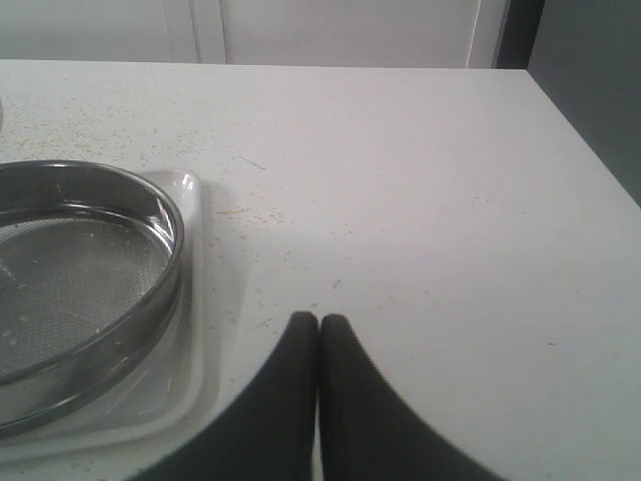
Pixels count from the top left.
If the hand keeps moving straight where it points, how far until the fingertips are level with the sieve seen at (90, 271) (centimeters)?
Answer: approx. 23 cm
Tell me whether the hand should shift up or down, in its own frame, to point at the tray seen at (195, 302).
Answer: down
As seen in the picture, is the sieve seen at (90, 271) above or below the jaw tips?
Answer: above
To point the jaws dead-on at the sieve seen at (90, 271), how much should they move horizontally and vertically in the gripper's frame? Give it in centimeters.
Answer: 16 cm left and 9 cm down
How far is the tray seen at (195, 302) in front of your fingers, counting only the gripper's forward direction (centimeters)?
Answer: approx. 20 cm
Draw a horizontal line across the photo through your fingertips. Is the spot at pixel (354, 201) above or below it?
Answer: above
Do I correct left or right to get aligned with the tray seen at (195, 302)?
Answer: left
